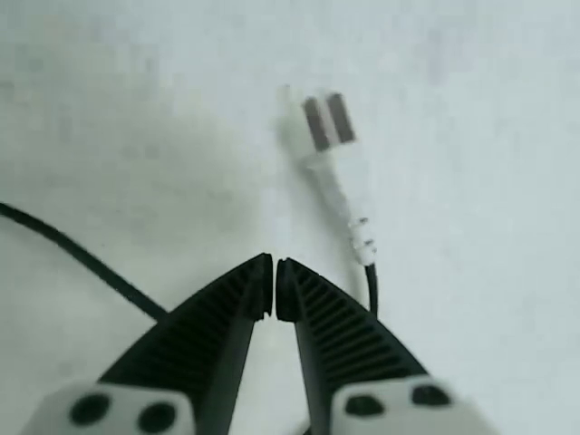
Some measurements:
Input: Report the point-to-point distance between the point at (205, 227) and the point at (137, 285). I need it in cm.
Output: about 3.2 centimetres
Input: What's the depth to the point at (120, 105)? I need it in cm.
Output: about 13.3 centimetres
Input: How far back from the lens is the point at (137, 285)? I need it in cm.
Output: about 14.7 centimetres
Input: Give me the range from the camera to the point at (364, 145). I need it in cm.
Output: about 13.9 centimetres
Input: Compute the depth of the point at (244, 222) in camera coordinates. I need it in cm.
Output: about 14.3 centimetres
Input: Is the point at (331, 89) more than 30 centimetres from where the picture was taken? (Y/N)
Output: N
